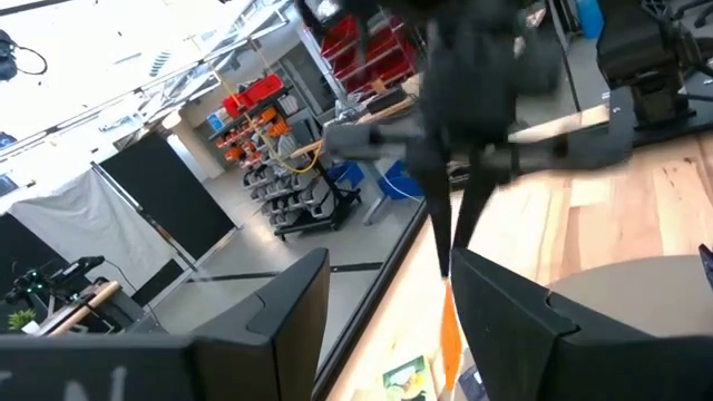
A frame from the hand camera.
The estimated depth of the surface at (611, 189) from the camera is 0.466 m.
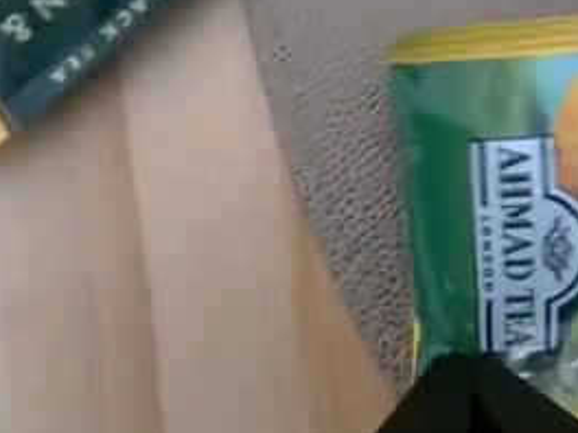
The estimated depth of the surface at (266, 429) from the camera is 0.112 m.
